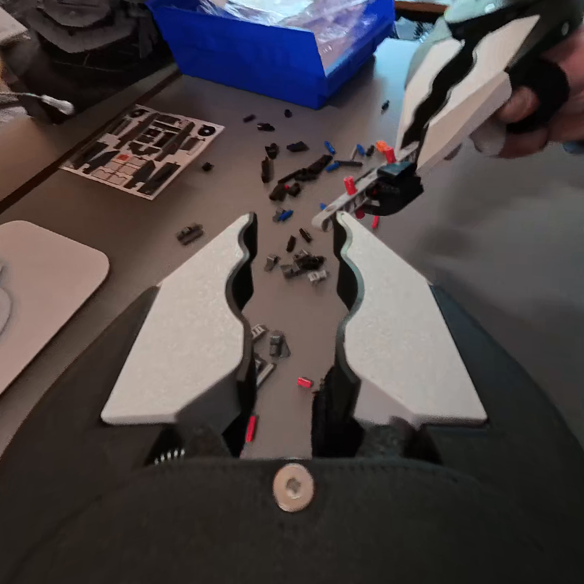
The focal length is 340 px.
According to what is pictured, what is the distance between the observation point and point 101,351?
77 mm

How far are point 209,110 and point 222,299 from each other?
46.2 centimetres

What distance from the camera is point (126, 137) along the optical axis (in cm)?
44.3

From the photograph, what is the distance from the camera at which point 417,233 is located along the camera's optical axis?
31.8cm

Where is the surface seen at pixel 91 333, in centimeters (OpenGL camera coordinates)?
(-17.0, -3.2, -29.8)

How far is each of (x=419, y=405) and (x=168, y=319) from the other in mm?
58

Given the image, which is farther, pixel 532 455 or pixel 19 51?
pixel 19 51

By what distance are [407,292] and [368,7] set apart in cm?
54.4

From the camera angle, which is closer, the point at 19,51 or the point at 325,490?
the point at 325,490

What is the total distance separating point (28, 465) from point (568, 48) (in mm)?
287

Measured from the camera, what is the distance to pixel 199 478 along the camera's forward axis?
54 mm

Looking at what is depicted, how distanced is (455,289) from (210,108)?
405mm

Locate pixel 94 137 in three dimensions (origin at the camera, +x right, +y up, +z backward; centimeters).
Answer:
(-27.2, 21.6, -45.0)

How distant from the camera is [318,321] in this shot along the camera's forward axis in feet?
0.93

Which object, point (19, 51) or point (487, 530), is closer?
point (487, 530)

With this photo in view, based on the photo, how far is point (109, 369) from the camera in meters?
0.07

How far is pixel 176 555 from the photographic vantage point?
4.8 centimetres

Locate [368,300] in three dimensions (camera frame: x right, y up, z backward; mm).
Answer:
(20, -2, -89)

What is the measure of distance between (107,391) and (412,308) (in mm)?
70

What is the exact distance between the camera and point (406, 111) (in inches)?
7.57

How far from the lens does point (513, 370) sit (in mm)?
72
